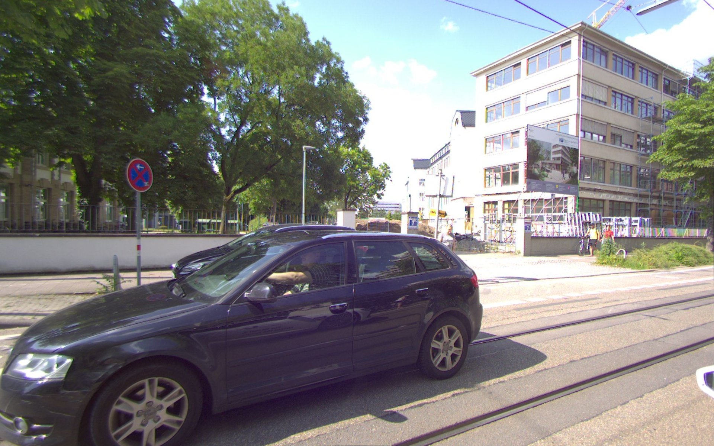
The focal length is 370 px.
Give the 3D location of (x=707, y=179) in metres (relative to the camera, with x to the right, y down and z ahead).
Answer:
(19.57, -2.52, 20.63)

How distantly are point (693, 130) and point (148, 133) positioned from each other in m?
27.4

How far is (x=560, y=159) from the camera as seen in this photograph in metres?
21.7

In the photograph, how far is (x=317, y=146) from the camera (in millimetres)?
19861

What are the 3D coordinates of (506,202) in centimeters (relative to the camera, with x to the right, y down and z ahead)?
(2041, -318, 5095)

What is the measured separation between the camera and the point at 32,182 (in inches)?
957

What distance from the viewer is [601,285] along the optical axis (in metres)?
9.57

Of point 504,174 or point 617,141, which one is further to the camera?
point 504,174

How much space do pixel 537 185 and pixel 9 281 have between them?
2195cm

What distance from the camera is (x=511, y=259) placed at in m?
16.2

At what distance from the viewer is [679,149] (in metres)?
21.6

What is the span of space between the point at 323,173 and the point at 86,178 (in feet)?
40.3

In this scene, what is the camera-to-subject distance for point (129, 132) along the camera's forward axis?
16.6 meters

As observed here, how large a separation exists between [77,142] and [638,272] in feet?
74.4

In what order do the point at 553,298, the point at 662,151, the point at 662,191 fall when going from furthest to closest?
the point at 662,191 → the point at 662,151 → the point at 553,298

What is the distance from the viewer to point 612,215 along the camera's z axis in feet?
119

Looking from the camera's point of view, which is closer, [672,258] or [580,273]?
[580,273]

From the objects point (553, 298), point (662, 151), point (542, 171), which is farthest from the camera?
point (662, 151)

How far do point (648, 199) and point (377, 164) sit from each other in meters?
33.7

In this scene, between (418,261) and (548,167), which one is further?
(548,167)

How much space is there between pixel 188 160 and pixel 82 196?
7.28 meters

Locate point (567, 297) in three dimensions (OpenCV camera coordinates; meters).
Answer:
(4.38, 1.45, 7.71)

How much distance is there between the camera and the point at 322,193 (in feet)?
70.9
